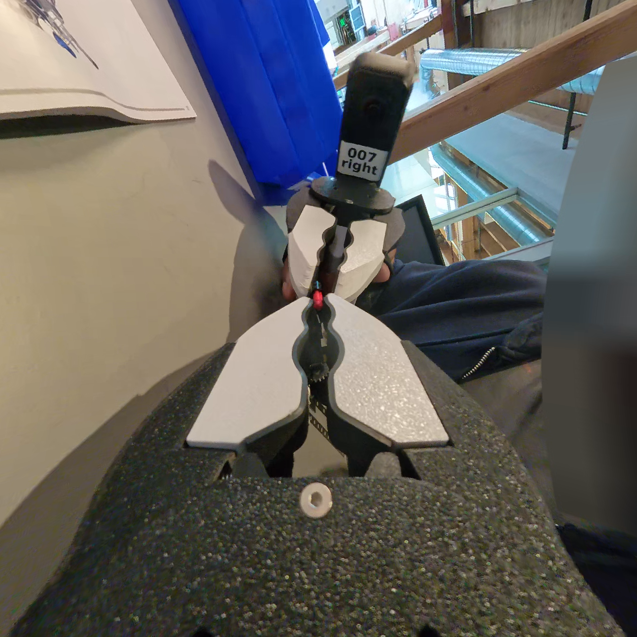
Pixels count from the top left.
<question>Camera-to-pixel (369, 35) range?
a. 345.7 cm
b. 487.1 cm
c. 686.1 cm
d. 245.4 cm</question>
<answer>b</answer>
<question>What distance separates pixel (124, 115) from the camera?
a. 22.2 cm
b. 39.3 cm
c. 69.6 cm
d. 12.6 cm</question>
<answer>d</answer>
<question>Pixel (359, 377) is how far from pixel (369, 35)?
a. 1074.0 cm
b. 710.8 cm
c. 2451.8 cm
d. 1622.7 cm</question>
<answer>b</answer>
<question>Does pixel (63, 191) sit beyond the 6 cm mark from the camera?
a. No
b. Yes</question>
<answer>b</answer>
<question>Give the depth of pixel (576, 70) relative to the camera.
a. 132.0 cm
b. 259.9 cm
c. 364.8 cm
d. 185.2 cm</question>
<answer>a</answer>
<question>Work out how far pixel (382, 297) is from the camera's viewpoint.
a. 16.4 cm
b. 38.7 cm
c. 25.2 cm</question>
<answer>b</answer>
<question>I'd like the distance from the camera to pixel (97, 233).
a. 6.9 cm
b. 16.7 cm
c. 10.8 cm
d. 4.5 cm</question>
<answer>c</answer>
